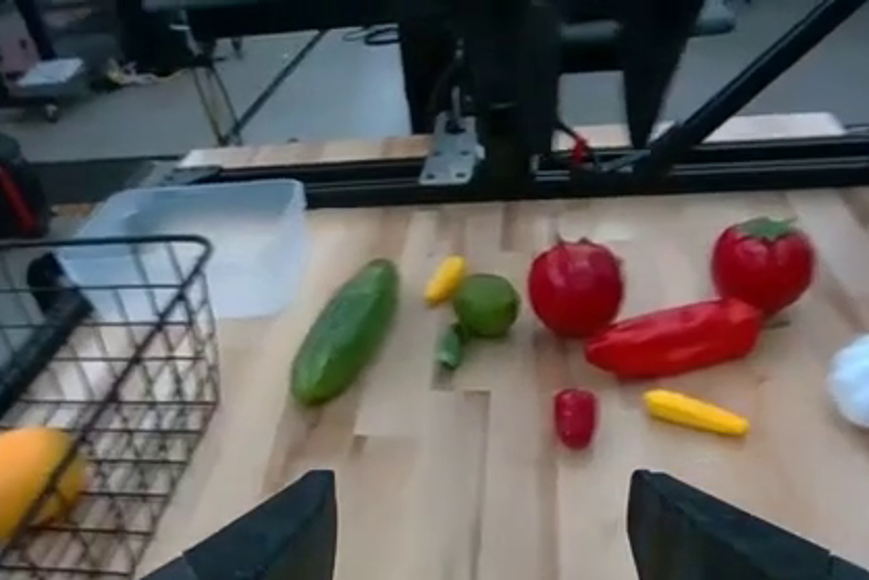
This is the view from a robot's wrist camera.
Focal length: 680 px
Q1. Suppose the picture is spun 180°: on which side of the green cucumber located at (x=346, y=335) does the green lime-like fruit located at (x=485, y=298) land, right or left?
A1. left

Q2. Suppose the green lime-like fruit located at (x=485, y=298) gets carried past the green cucumber to its far side. Would it go right or left across the image?
A2. left

